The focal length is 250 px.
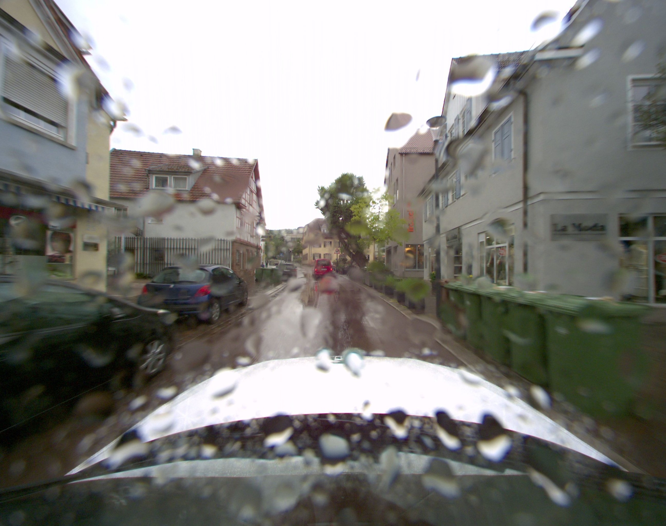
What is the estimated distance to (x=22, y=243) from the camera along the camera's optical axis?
6.67m

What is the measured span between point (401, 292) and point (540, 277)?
4.11m

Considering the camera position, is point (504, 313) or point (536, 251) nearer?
point (504, 313)

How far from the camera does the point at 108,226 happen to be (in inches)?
328

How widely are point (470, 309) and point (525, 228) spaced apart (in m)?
3.74

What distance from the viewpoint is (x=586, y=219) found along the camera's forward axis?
6031mm

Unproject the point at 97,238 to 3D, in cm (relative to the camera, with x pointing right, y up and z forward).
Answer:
(-768, 72, 796)

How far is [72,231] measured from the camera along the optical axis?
7.24 m

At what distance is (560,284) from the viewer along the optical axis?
6073 millimetres

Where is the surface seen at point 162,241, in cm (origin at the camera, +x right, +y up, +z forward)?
(-1250, 140, 1777)

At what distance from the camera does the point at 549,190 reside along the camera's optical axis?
6054 millimetres

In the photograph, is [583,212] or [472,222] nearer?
[583,212]

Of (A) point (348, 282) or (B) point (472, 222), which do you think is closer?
(B) point (472, 222)

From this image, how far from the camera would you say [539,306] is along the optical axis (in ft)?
9.09

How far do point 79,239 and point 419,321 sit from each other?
994cm

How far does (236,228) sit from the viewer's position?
19294mm

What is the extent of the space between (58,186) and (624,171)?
1370cm

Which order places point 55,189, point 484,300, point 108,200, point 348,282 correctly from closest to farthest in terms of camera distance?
point 484,300
point 55,189
point 108,200
point 348,282

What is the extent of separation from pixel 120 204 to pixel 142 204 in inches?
460

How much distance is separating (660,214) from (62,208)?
15.8 meters

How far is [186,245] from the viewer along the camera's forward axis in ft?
59.2

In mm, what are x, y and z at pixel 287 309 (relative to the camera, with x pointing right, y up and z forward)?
(-1633, -1532, 8113)

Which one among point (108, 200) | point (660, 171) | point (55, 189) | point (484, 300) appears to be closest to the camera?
point (484, 300)
